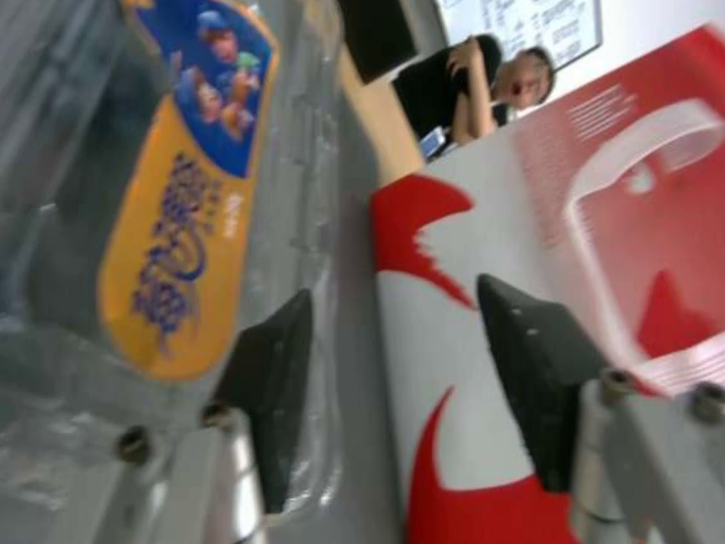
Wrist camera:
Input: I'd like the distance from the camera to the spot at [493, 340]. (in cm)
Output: Approx. 10.9cm.
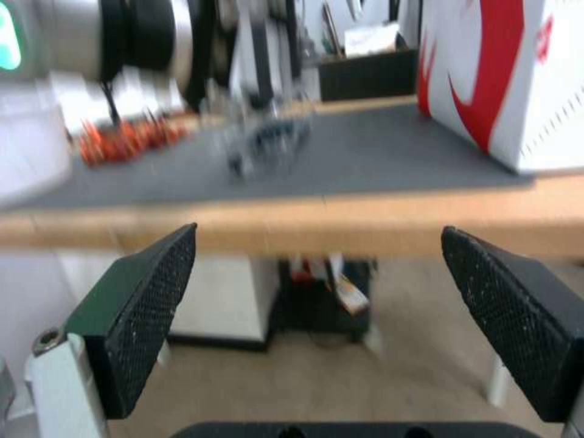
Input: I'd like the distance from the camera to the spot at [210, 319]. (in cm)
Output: Approx. 123.3cm.
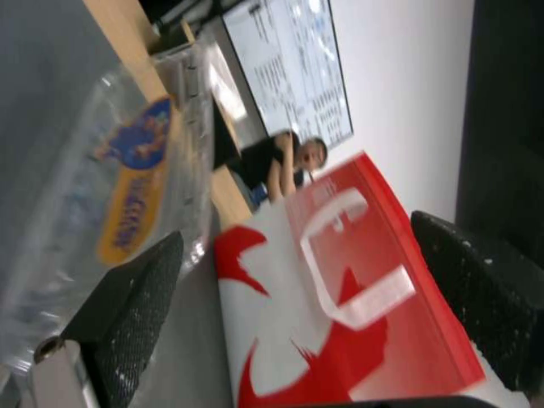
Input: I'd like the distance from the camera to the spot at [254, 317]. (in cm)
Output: Approx. 38.6cm.
